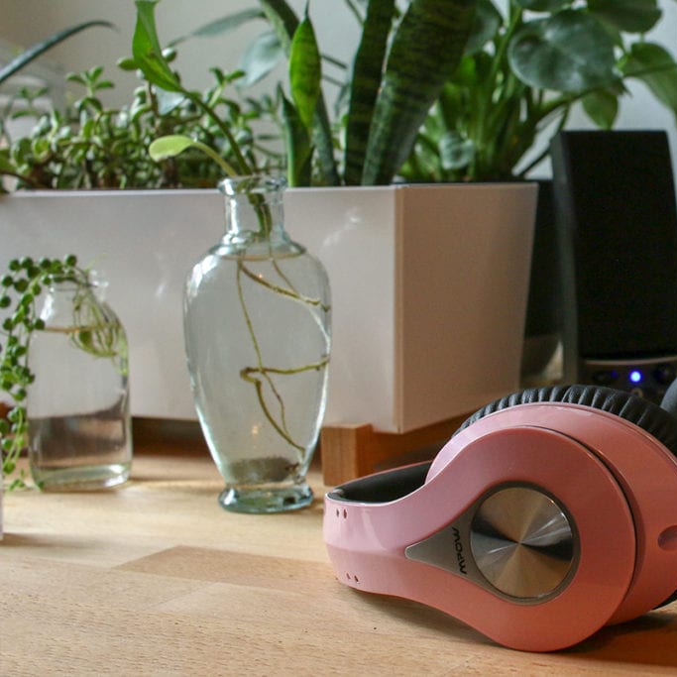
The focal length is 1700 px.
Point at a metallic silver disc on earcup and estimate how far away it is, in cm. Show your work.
Pixel: (522, 542)
Opposite edges: (496, 492), (550, 593)
Apparent span = √((550 − 496)² + (593 − 492)²) = 115 px
Real span ≈ 4.0 cm
Depth = focal length × real span / apparent span = 1700 × 4.0 / 115 = 59.1 cm
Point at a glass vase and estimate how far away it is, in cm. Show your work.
Pixel: (260, 350)
Opposite edges: (251, 176), (266, 511)
Apparent span = √((266 − 251)² + (511 − 176)²) = 335 px
Real span ≈ 15.7 cm
Depth = focal length × real span / apparent span = 1700 × 15.7 / 335 = 79.7 cm
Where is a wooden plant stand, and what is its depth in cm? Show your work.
Pixel: (378, 448)
Opposite edges: (321, 459), (466, 417)
Apparent span = √((466 − 321)² + (459 − 417)²) = 151 px
Real span ≈ 7.5 cm
Depth = focal length × real span / apparent span = 1700 × 7.5 / 151 = 84.4 cm
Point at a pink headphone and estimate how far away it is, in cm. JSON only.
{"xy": [608, 505], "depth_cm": 58.5}
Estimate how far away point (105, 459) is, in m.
0.856
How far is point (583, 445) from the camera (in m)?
0.590
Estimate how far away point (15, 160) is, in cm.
96.4
